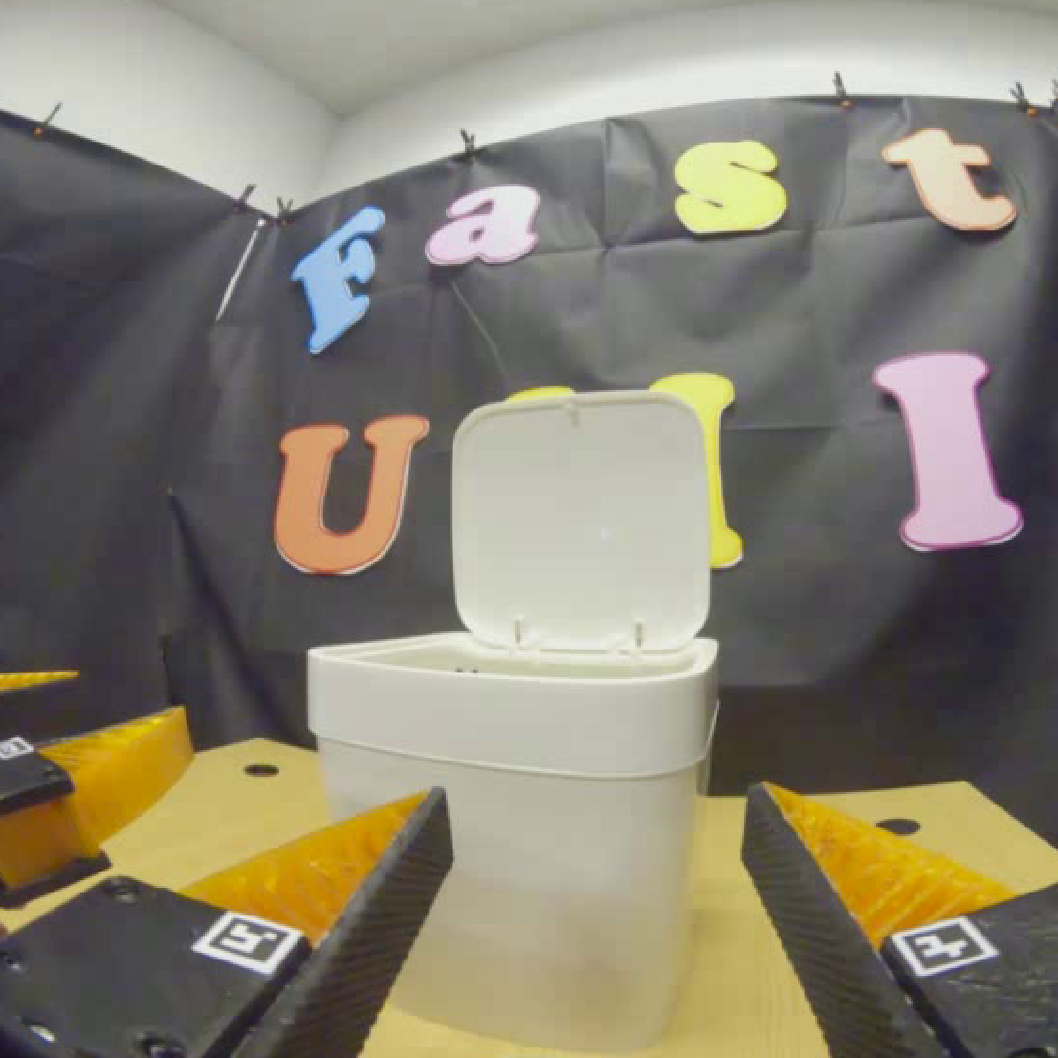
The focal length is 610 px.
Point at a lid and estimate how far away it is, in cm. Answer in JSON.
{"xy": [578, 517], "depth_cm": 43.2}
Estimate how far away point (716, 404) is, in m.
0.818
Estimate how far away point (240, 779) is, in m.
0.714
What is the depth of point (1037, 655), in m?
0.652
